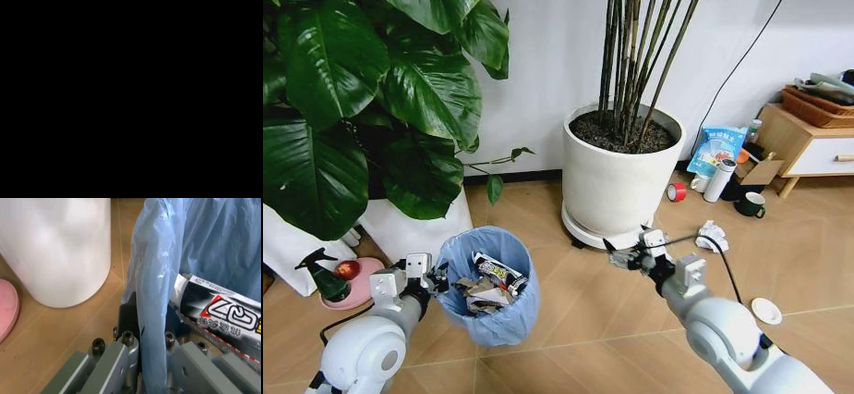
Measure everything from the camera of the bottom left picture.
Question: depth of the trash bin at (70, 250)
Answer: It's 37 cm away.

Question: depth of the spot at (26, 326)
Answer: It's 48 cm away.

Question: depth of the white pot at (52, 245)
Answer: It's 34 cm away.

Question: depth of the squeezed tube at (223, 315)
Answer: It's 15 cm away.

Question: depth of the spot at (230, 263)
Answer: It's 18 cm away.

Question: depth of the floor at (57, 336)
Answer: It's 47 cm away.

